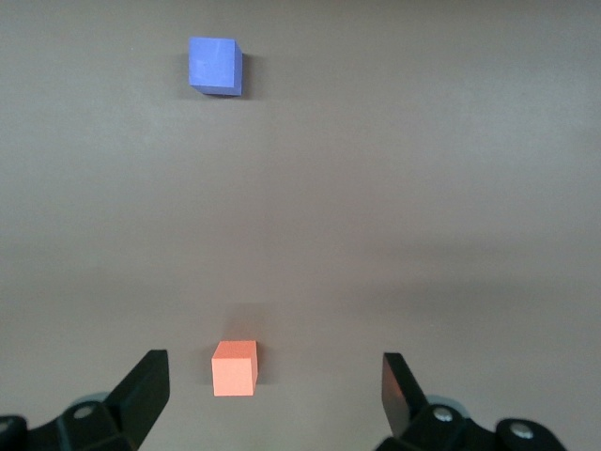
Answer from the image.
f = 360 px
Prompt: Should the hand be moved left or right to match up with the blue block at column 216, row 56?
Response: left

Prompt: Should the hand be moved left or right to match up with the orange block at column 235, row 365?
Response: left

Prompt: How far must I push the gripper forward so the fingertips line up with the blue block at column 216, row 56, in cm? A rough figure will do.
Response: 33

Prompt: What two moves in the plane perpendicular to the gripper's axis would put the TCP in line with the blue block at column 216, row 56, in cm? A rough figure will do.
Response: 10 to the left, 24 up

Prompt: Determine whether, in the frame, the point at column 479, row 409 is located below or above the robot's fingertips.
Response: below

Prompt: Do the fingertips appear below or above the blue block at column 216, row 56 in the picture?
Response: below

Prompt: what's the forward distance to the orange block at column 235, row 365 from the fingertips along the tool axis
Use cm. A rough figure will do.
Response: 37

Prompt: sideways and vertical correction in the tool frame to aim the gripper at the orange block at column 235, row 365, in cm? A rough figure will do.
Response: 9 to the left, 20 down

